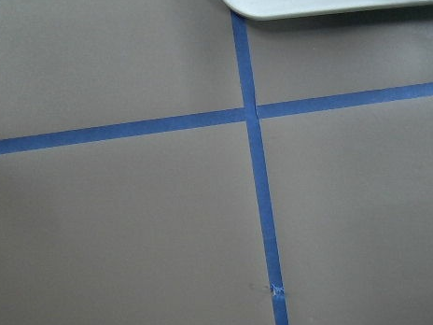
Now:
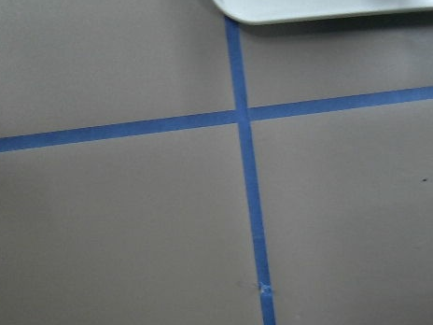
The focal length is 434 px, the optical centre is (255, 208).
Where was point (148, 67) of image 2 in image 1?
[154, 65]
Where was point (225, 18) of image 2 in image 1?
[231, 13]
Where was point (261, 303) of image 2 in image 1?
[274, 305]
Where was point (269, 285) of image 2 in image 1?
[281, 287]
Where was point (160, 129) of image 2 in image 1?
[166, 128]
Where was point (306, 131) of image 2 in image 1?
[317, 128]
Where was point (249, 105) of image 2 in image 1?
[258, 103]
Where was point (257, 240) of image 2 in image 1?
[268, 241]
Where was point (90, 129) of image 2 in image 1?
[95, 129]
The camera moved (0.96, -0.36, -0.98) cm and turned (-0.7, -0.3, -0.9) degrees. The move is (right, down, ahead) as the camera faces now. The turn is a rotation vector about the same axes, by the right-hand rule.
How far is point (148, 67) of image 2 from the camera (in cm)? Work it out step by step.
Match in image 1: (154, 65)
Lens distortion: small
Corrected for the turn = (154, 65) rotated by (0.7, 0.3, 0.9) degrees = (158, 58)
Shift in x = 158 - 148 = 10 px
Pixels from centre = 158 - 255 = -97 px
Depth = (focal length × move right - pixels from centre × move ahead) / shift = (434 × 0.96 - (-97) × (-0.98)) / 10 = (416.64 - 95.06) / 10 = 321.58 / 10 = 32.2 cm
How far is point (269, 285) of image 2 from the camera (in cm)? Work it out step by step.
Match in image 1: (281, 287)
Lens distortion: small
Corrected for the turn = (281, 287) rotated by (0.7, 0.3, 0.9) degrees = (282, 282)
Shift in x = 282 - 269 = 13 px
Pixels from centre = 282 - 255 = 27 px
Depth = (focal length × move right - pixels from centre × move ahead) / shift = (434 × 0.96 - 27 × (-0.98)) / 13 = (416.64 - (-26.46)) / 13 = 443.1 / 13 = 34.1 cm
